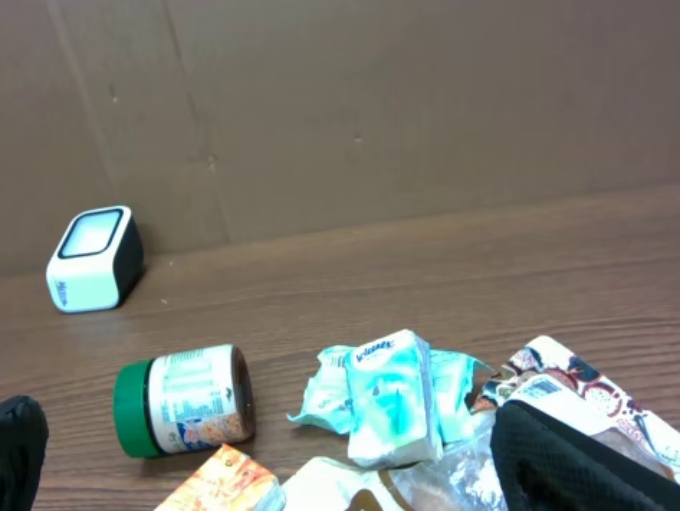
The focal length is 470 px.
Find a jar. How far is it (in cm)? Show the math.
Location: (181, 393)
Endpoints: (174, 354), (190, 449)
Span in pixels = sqrt((190 - 174)^2 + (449 - 354)^2) = 96 px
Physical span: about 6.3 cm
Distance = focal length * physical span / span in pixels = 470 * 6.3 / 96 = 30.8 cm
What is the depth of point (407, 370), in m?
0.269
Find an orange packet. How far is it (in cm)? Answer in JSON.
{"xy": [233, 484], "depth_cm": 27.1}
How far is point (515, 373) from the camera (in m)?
0.301
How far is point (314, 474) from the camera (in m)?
0.274
